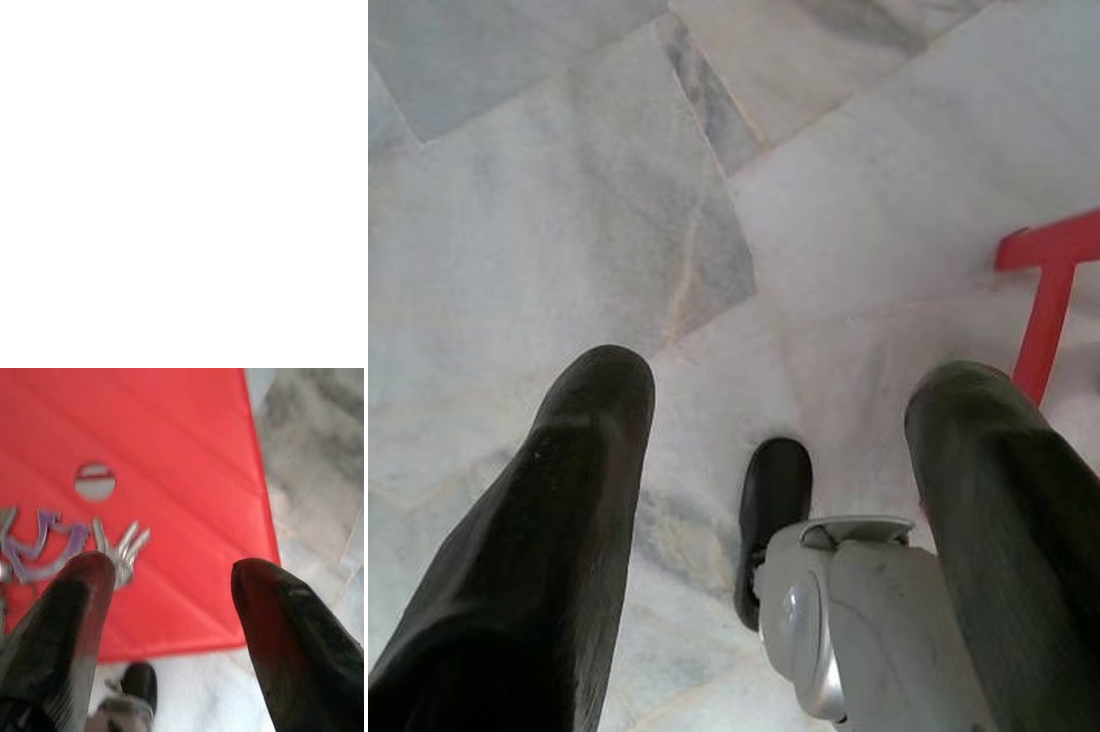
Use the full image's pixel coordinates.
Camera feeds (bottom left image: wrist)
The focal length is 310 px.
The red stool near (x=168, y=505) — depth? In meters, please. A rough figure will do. About 0.21 m
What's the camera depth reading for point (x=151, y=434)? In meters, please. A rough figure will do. About 0.23 m
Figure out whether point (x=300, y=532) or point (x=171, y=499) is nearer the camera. Point (x=171, y=499)
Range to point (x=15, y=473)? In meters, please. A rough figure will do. About 0.22 m
